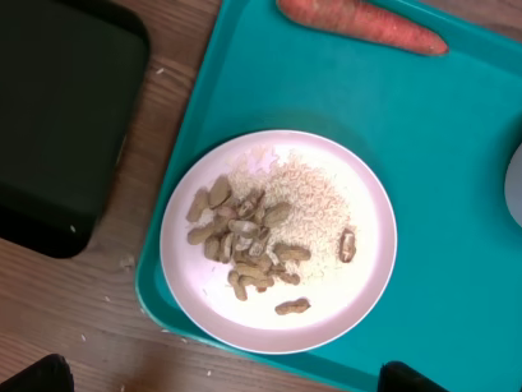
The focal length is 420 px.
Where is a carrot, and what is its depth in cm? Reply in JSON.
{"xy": [354, 18], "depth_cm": 27.9}
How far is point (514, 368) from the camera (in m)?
0.37
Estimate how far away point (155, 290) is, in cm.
36.1
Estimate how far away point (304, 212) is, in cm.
32.9
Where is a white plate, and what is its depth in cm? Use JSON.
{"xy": [243, 323], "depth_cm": 36.4}
